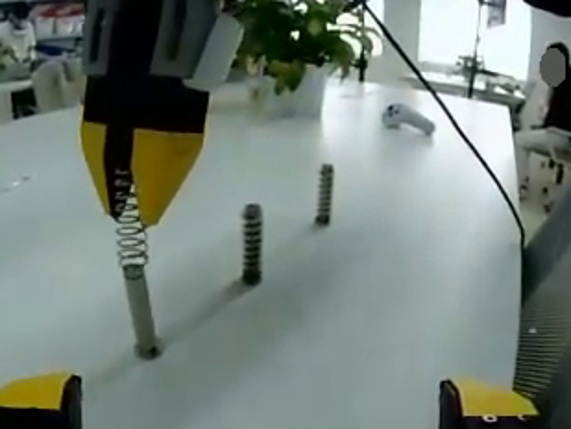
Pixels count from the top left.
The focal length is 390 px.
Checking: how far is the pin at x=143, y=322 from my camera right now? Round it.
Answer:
20 cm.
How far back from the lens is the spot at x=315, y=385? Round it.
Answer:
19 cm.
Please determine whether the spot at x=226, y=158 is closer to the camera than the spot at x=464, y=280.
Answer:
No.
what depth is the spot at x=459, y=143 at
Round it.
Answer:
76 cm.
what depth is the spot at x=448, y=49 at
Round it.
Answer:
435 cm.
